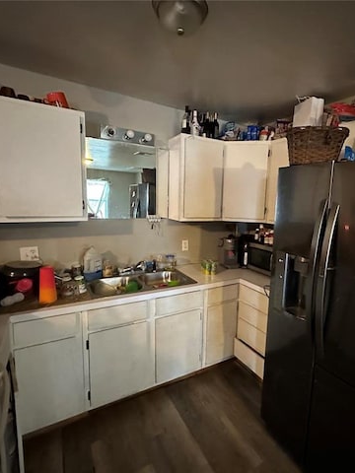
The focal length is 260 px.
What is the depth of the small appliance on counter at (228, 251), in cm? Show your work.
Edges: (229, 234), (229, 268)
Actual size ≈ 34.3 cm
Size in pixels = 268 − 234 = 34 px
Distance from the camera = focal length × actual size ÷ size in pixels = 260 × 34.3 ÷ 34 = 262.3 cm
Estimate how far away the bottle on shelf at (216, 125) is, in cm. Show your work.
Edges: (216, 112), (216, 138)
Actual size ≈ 23.1 cm
Size in pixels = 138 − 112 = 26 px
Distance from the camera = focal length × actual size ÷ size in pixels = 260 × 23.1 ÷ 26 = 231.0 cm
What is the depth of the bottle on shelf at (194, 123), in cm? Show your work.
Edges: (193, 110), (196, 135)
Actual size ≈ 21.5 cm
Size in pixels = √((196 − 193)² + (135 − 110)²) = 25 px
Distance from the camera = focal length × actual size ÷ size in pixels = 260 × 21.5 ÷ 25 = 223.6 cm
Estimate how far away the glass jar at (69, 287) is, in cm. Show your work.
Edges: (67, 277), (67, 297)
Actual size ≈ 13.5 cm
Size in pixels = 297 − 277 = 20 px
Distance from the camera = focal length × actual size ÷ size in pixels = 260 × 13.5 ÷ 20 = 175.5 cm
